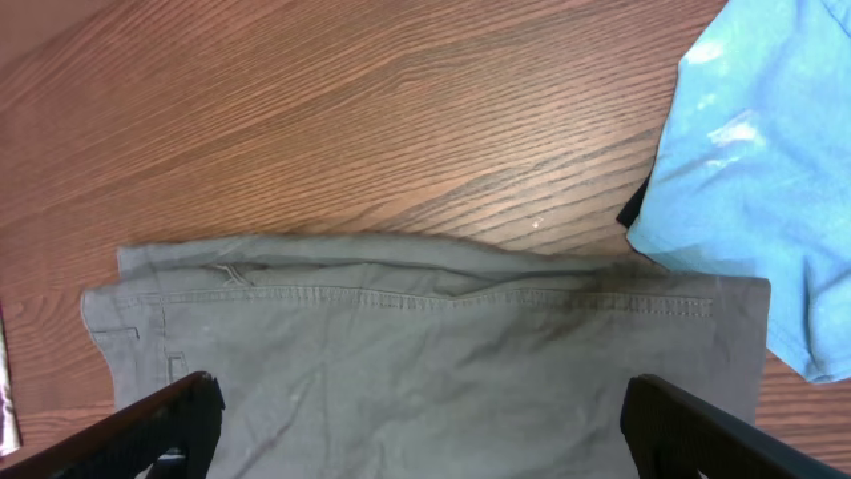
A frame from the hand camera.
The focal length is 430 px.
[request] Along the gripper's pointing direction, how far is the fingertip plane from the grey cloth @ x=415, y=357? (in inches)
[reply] Approx. 7in.
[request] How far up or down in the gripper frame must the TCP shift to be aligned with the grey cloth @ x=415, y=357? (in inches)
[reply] Down: 6in.
